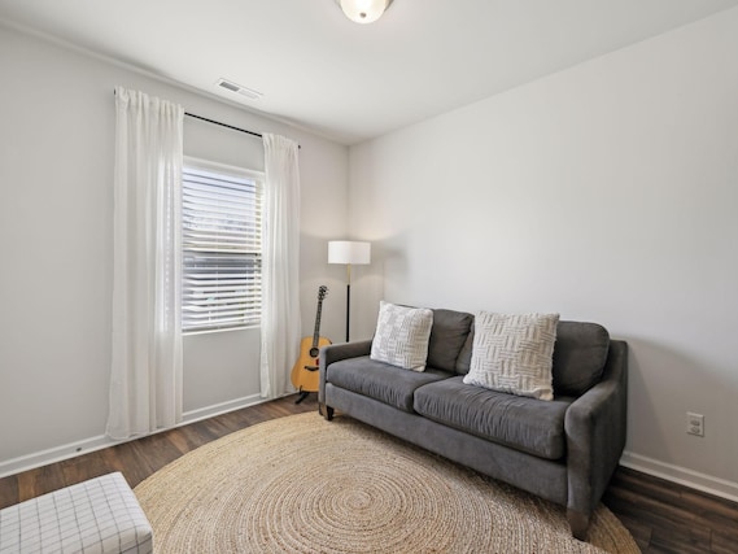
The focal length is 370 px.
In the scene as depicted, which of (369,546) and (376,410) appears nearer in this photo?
(369,546)

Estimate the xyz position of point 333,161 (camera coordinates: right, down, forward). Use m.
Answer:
(-0.38, -1.28, 4.12)

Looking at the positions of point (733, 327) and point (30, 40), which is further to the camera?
point (30, 40)

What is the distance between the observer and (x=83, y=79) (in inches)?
101

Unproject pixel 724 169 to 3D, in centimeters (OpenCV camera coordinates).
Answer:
(195, -59, 195)

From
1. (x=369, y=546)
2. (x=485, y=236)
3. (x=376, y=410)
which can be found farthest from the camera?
(x=485, y=236)

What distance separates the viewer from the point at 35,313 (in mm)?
2396

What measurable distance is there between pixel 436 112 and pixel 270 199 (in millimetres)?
1699

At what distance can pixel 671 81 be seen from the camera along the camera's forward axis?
2.13 m

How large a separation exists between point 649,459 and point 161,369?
3339 mm

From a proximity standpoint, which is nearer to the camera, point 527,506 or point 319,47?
point 527,506

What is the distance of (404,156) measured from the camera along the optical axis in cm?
368

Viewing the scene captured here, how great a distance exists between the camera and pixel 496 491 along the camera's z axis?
6.65 feet

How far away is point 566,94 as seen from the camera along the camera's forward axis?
2.56 meters

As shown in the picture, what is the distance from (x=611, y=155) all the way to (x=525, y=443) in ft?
6.19

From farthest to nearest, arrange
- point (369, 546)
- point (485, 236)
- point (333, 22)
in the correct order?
point (485, 236) > point (333, 22) > point (369, 546)

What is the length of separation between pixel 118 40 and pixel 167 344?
2038 mm

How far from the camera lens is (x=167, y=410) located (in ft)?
9.37

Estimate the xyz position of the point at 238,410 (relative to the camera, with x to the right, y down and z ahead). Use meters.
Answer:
(-1.13, 1.16, 3.27)

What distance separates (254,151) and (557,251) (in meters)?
2.69

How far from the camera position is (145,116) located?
2.73 meters

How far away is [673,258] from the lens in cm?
211

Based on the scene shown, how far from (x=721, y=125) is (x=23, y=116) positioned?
160 inches
